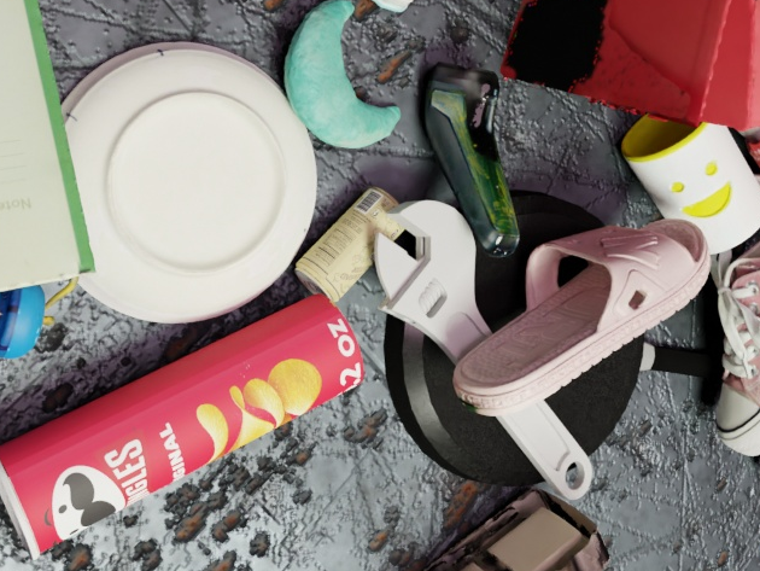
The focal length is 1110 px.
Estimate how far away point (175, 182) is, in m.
0.689
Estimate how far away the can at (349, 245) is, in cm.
76.3
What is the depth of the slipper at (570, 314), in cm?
78.0
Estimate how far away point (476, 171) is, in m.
0.755
